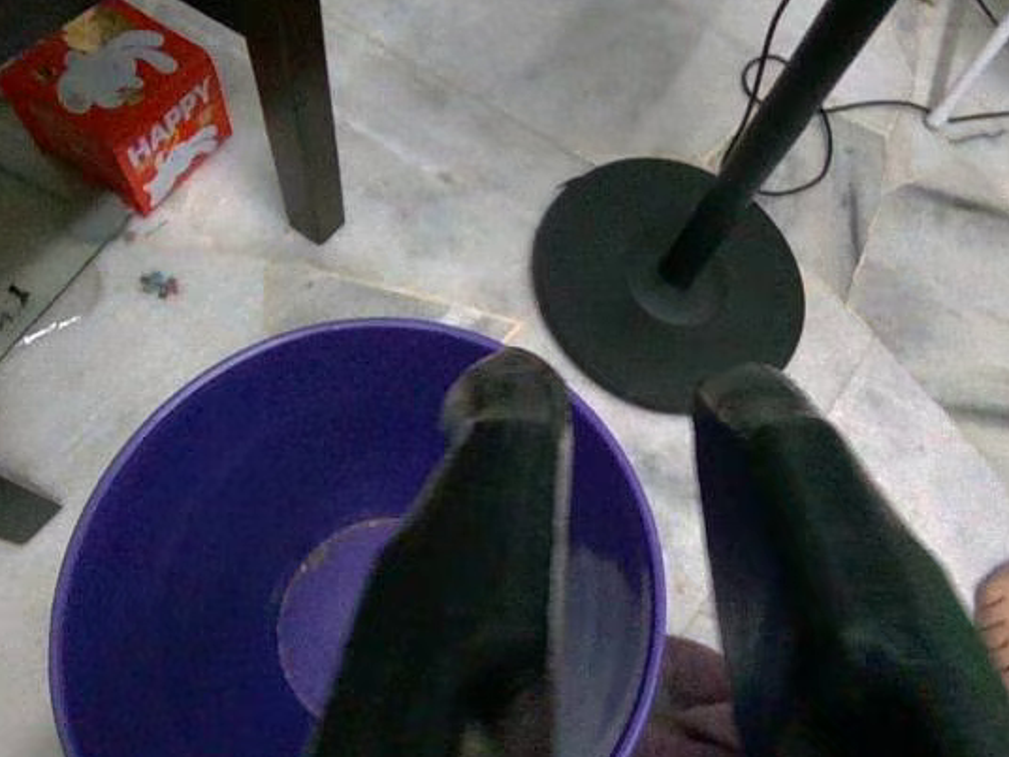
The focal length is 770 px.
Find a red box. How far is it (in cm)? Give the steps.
Location: (119, 96)
Edge pixels: (60, 157), (181, 36)
Apparent size = sqrt((181 - 60)^2 + (157 - 36)^2) = 171 px
True size: about 15.2 cm
Depth = focal length * true size / apparent size = 770 * 15.2 / 171 = 68.4 cm
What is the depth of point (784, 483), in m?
0.071
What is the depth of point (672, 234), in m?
0.794
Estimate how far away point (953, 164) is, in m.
0.944
